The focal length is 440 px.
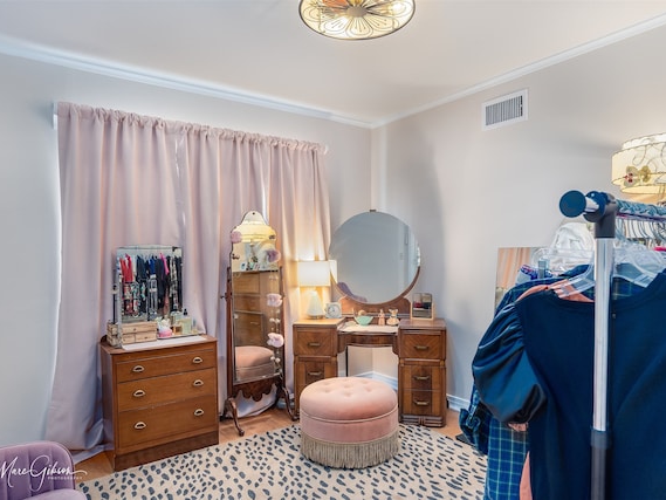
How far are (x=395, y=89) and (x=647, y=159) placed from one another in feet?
6.61

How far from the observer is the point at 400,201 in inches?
165

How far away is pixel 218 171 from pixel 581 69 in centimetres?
261

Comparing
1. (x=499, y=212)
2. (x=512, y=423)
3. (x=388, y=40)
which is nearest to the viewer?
(x=512, y=423)

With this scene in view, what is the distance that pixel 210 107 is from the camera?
3538 mm

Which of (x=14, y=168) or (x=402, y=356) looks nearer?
(x=14, y=168)

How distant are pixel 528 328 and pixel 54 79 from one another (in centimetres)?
323

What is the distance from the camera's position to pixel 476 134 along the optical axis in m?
3.48

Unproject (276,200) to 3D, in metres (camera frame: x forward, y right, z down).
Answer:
(3.80, -0.48, -0.42)

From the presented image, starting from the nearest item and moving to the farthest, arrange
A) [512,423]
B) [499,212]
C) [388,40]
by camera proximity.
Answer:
[512,423], [388,40], [499,212]

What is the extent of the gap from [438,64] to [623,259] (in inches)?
94.7

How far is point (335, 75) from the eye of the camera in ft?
10.6

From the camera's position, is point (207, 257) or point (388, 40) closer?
point (388, 40)

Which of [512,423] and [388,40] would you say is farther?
[388,40]

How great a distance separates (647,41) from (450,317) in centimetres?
230

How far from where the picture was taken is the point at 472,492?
7.82 feet

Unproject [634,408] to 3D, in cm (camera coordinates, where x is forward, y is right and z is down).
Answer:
(87, 61, 32)

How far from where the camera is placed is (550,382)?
0.99m

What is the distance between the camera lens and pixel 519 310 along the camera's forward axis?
3.39 feet

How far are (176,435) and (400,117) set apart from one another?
321 cm

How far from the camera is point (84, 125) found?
296 cm

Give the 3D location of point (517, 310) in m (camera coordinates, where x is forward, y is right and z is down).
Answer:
(1.04, 0.44, 0.14)

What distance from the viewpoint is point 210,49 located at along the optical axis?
2816 mm
